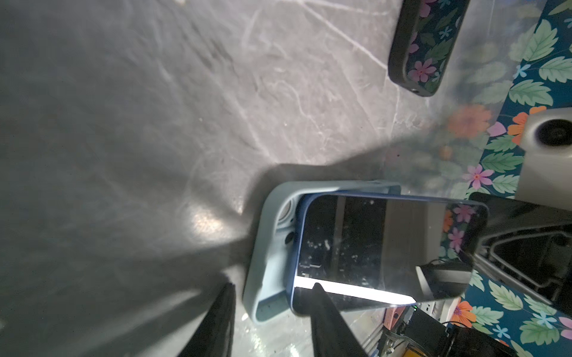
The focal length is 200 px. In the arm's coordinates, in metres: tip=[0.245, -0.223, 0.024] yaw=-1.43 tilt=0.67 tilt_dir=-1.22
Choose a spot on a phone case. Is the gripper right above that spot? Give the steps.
Phone case: pixel (266, 247)
Where the gripper would land: (262, 284)
Error right in the picture ≈ 0.002 m
Error up in the picture ≈ 0.020 m
Picture right, in the arm's axes = (cos(yaw), sin(yaw)) = (cos(-1.43), sin(-1.43)) = (0.140, -0.990)
Picture up, in the arm's axes = (-sin(yaw), cos(yaw)) = (0.990, 0.140)
Move = error right * picture right + error up * picture up = 0.002 * (0.140, -0.990) + 0.020 * (0.990, 0.140) = (0.020, 0.001) m
New position = tip + move = (0.245, -0.223) + (0.020, 0.001) = (0.265, -0.222) m
Distance to move = sqrt(0.020^2 + 0.001^2) = 0.02002 m
Lined up (within 0.02 m)? 0.02002 >= 0.02, so no
